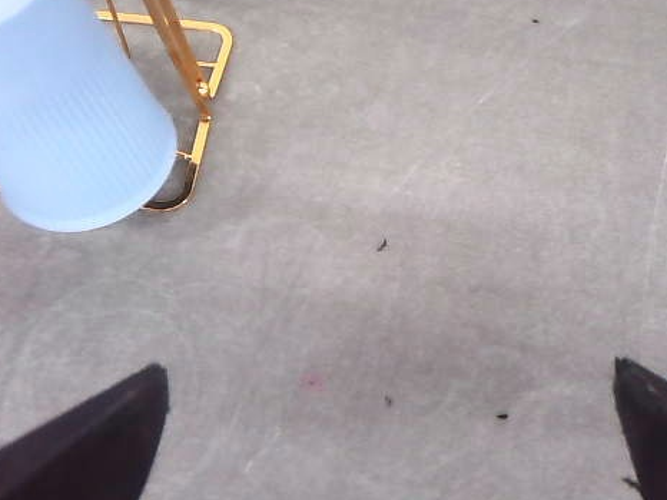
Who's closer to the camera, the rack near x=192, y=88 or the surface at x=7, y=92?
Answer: the surface at x=7, y=92
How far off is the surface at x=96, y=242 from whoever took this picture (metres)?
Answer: 0.348 m
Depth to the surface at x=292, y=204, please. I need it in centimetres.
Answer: 35.0 cm
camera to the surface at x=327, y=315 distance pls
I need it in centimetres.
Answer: 32.2 cm
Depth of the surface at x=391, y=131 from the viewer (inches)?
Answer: 14.4 in
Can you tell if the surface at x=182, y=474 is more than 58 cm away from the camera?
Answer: nope
